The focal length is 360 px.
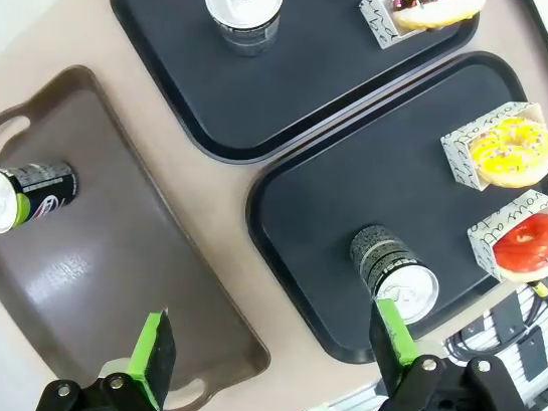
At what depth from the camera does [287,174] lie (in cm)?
35.5

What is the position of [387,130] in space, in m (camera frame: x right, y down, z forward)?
(0.113, -0.075, 0.346)

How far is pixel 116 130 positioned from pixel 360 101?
0.805 ft

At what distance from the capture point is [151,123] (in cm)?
34.1

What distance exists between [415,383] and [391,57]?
0.32 meters

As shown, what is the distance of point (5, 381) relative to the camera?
0.43 m

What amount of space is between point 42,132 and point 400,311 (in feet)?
1.30

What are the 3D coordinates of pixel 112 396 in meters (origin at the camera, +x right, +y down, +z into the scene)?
(-0.049, 0.058, 0.092)

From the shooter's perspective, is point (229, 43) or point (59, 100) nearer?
point (229, 43)

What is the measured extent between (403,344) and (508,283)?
391mm

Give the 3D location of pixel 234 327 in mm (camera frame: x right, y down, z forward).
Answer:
(-44, 138, 396)

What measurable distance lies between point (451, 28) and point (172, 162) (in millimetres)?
322

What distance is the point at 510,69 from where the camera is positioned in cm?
32.3

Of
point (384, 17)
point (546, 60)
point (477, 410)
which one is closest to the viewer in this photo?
point (477, 410)

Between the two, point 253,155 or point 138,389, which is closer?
point 138,389

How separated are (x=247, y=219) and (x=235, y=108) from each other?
109 mm

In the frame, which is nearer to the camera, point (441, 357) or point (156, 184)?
point (441, 357)

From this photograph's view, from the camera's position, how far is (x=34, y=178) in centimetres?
27.0

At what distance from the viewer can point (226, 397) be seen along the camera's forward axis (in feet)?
1.39

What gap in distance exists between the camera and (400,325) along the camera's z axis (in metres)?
0.12

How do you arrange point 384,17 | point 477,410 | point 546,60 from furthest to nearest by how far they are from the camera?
1. point 546,60
2. point 384,17
3. point 477,410

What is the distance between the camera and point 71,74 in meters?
0.31

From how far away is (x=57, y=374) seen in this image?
15.54 inches
